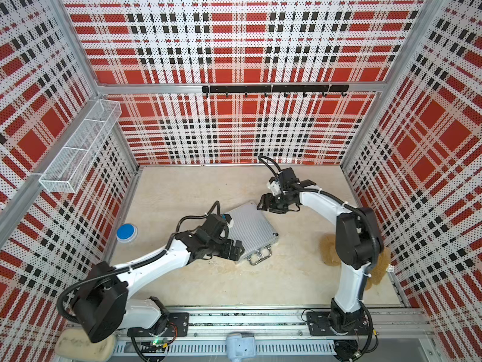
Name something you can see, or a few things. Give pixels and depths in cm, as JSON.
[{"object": "blue white round button", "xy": [125, 234], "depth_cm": 94.3}, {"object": "white wire mesh basket", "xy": [65, 174], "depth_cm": 69.1}]
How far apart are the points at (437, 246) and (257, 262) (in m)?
0.596
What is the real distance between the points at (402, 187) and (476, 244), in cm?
29.9
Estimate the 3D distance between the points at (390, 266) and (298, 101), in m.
0.735
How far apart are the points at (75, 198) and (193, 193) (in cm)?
50.0
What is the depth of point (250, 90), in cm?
89.9
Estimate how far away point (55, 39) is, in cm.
72.0
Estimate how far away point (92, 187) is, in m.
0.899
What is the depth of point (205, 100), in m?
0.977
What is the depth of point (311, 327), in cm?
73.7
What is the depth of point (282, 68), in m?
0.868
